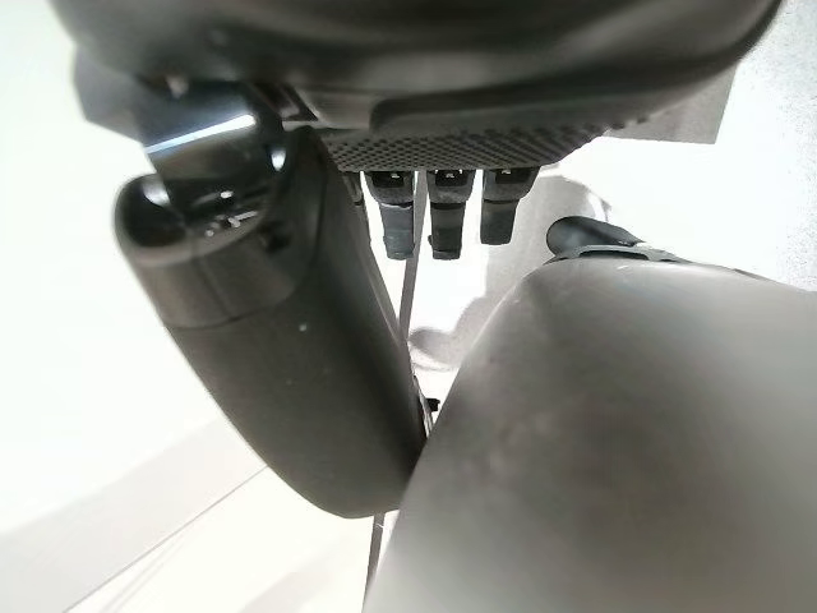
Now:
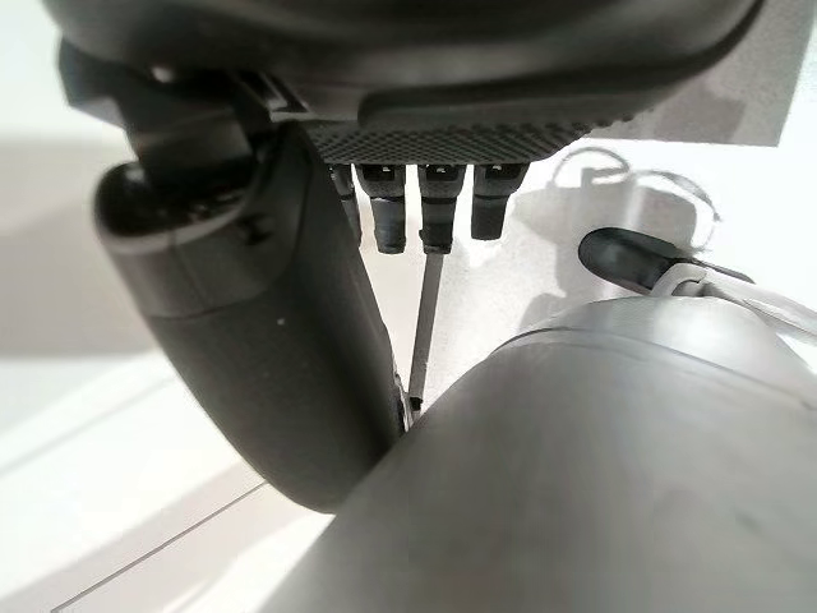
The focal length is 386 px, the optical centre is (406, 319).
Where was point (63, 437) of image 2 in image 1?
[84, 434]
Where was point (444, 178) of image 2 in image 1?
moved
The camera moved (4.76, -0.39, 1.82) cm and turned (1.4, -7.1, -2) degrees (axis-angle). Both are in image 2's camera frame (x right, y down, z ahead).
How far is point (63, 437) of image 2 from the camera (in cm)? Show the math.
Same point in image 1: (84, 434)
Lens distortion: small
Without the rotation = (84, 434) rotated by (-1.4, 7.1, 2) degrees = (153, 424)
Disparity in x = 153 − 63 = 90 px
Pixels from centre = 153 − 406 = -253 px
Depth = (focal length × move right − pixels from centre × move ahead) ÷ disparity = (386 × 4.76 − (-253) × 1.82) ÷ 90 = (1837.36 − (-460.46)) ÷ 90 = 2297.82 ÷ 90 = 25.5 cm
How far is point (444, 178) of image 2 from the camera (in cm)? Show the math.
Same point in image 1: it moved, so can't triangulate
Depth ≈ 14.1 cm
